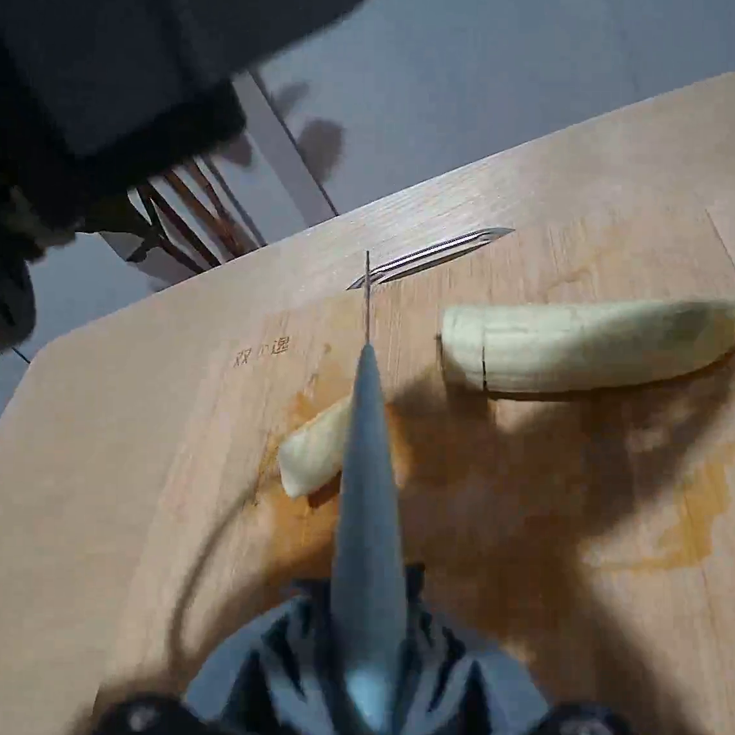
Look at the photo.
Width-wise, the banana located at [583, 344] comes in at 2.9 cm.
The estimated length of the banana located at [583, 344] is 9.7 cm.
From the cutting board located at [646, 539] to the banana located at [583, 344] it is 6.6 cm.
Comparing the banana located at [583, 344] and the cutting board, the more distant object is the banana.
